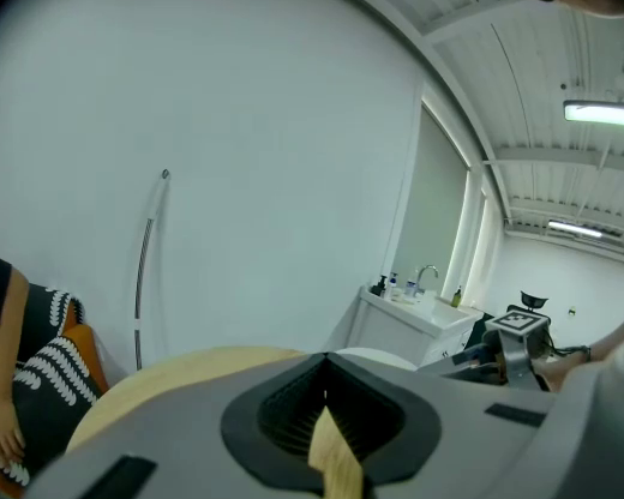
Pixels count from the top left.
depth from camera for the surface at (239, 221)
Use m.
0.670
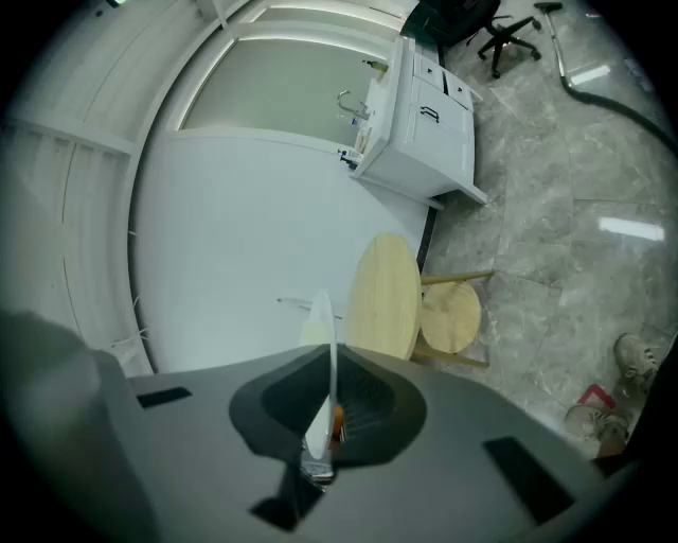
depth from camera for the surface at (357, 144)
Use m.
0.914
